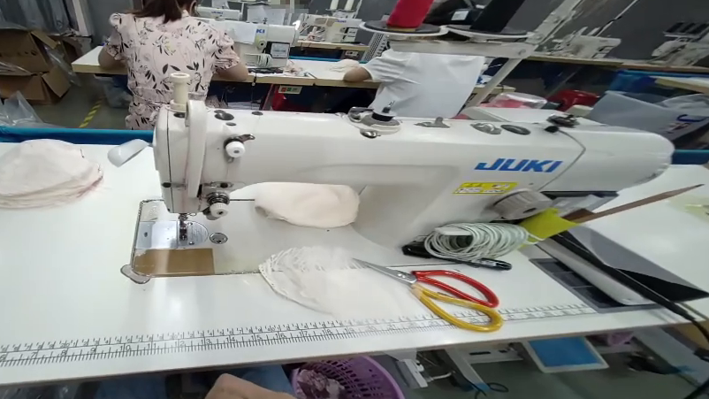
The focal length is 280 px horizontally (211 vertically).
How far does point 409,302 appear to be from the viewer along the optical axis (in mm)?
385

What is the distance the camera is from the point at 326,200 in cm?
47.9

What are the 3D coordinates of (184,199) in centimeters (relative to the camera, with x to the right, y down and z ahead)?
(-16.6, -0.3, 25.3)

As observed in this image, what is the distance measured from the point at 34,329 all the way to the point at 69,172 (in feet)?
0.902

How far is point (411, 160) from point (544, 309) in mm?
329

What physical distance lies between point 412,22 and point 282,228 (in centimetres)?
43.8

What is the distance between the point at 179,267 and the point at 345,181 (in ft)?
0.767

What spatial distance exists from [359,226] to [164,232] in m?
0.295

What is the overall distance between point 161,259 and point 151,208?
4.89 inches

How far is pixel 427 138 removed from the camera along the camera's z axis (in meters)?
0.321

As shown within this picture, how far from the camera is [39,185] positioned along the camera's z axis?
244 millimetres

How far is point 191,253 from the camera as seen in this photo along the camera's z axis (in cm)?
30.6

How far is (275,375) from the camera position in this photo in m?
0.407

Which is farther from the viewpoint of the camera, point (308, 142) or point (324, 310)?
point (324, 310)

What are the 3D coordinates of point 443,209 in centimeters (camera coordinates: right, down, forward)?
(9.5, 1.8, 41.8)

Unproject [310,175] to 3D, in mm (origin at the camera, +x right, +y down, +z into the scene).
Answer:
(-42, -33, 294)

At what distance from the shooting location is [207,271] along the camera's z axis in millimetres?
296

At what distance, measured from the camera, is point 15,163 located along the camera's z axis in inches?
9.29

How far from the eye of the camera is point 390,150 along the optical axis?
0.303 meters
